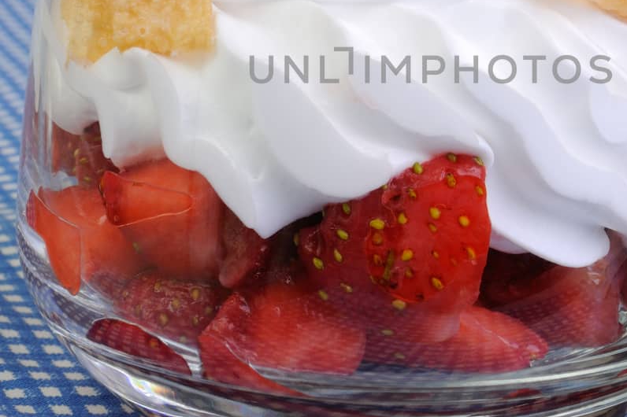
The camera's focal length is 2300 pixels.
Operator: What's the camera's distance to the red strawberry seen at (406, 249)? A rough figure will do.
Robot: 0.28 meters.
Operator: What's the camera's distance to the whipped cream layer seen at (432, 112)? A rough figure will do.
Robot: 0.28 meters.
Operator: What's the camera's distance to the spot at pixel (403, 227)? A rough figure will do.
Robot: 0.28 meters.
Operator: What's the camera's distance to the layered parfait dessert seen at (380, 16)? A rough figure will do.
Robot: 0.29 meters.
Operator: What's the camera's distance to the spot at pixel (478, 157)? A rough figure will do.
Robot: 0.29 meters.
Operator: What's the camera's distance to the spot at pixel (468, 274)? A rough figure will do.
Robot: 0.29 meters.
